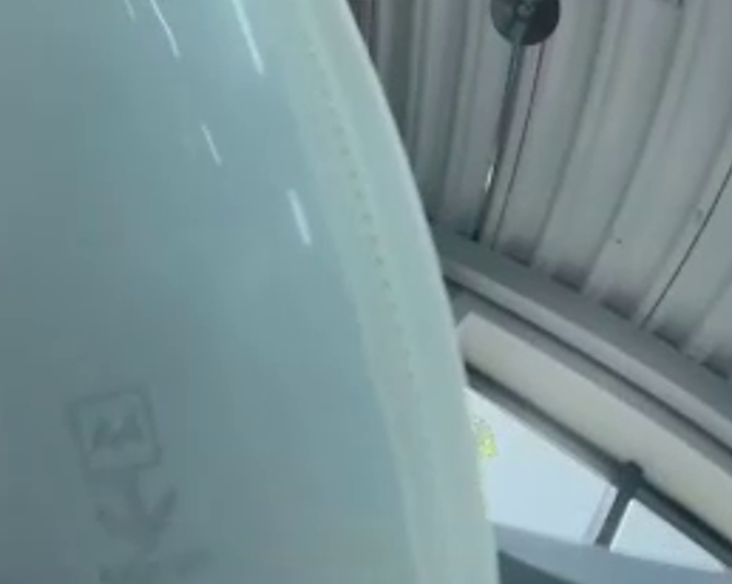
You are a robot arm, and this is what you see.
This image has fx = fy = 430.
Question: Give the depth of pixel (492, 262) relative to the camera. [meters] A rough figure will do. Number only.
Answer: 1.92

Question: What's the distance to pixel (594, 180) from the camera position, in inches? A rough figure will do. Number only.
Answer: 62

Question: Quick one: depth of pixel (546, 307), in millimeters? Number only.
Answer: 1745

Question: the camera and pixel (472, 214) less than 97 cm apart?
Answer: no

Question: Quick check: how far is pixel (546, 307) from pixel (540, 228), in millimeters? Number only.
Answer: 328

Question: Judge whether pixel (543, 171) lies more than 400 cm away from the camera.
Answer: no

